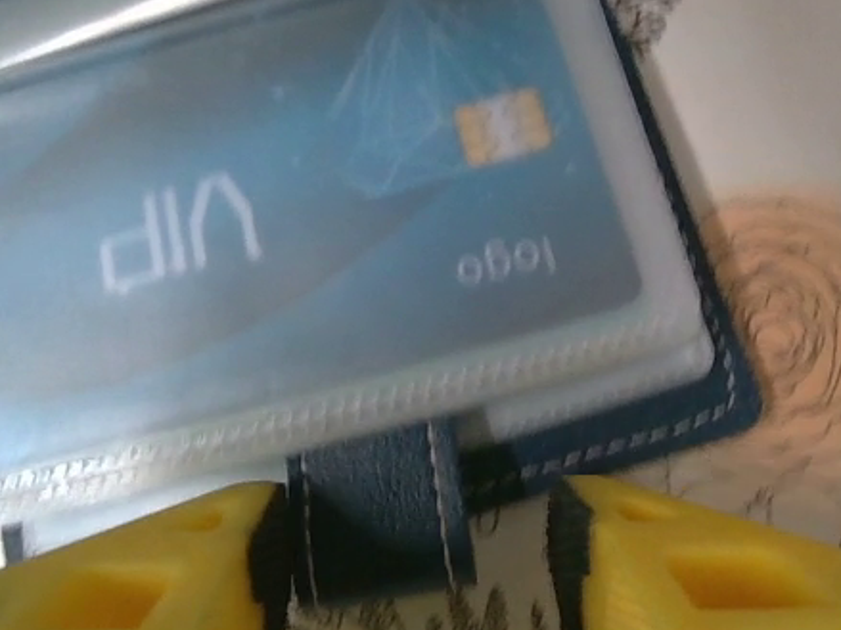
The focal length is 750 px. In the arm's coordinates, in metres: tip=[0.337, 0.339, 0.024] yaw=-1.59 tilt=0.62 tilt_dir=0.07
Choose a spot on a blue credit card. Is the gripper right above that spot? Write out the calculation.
Blue credit card: at (259, 209)
Where the gripper would land: (421, 514)
Gap right in the image ~ -0.020 m
Gap up in the image ~ 0.038 m
Image right, in the arm's axes = (cos(yaw), sin(yaw)) = (cos(-1.59), sin(-1.59)) = (-0.019, -1.000)
Image up, in the arm's axes = (-sin(yaw), cos(yaw)) = (1.000, -0.019)
Move = gap right * image right + gap up * image up = -0.020 * (-0.019, -1.000) + 0.038 * (1.000, -0.019) = (0.038, 0.019) m
Goal = tip + move = (0.337, 0.339) + (0.038, 0.019) = (0.375, 0.358) m
Distance to move = sqrt(0.038**2 + 0.019**2) = 0.042 m
Lined up (within 0.02 m)? 0.042 >= 0.02, so no
